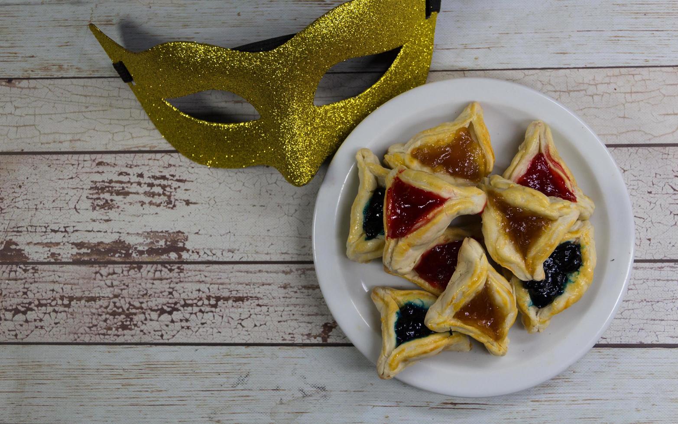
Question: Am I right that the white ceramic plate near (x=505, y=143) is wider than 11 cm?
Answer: Yes

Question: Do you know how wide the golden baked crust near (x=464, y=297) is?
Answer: Around 6.0 cm, I'd say.

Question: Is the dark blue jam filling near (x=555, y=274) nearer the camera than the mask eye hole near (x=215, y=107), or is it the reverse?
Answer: The nearer one is the dark blue jam filling.

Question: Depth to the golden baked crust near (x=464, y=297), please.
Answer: About 31.7 cm.

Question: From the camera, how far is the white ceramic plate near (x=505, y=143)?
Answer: 35.2 cm.

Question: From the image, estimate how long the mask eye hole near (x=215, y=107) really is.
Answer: It comes to about 5.8 cm.

